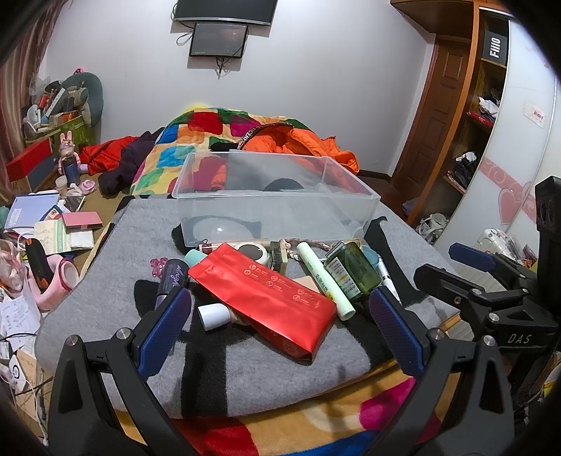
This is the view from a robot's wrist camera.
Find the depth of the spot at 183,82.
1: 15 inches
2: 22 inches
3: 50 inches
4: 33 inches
3: 50 inches
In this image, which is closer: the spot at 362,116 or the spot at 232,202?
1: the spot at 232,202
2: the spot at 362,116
1: the spot at 232,202
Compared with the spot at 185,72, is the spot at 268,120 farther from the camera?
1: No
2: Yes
1: No
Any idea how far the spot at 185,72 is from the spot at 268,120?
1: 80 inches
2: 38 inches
2: 38 inches
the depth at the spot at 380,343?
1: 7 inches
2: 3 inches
1: 7 inches
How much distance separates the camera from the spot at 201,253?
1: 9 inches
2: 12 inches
1: 9 inches
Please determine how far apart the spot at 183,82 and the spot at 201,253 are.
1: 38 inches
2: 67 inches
2: 67 inches
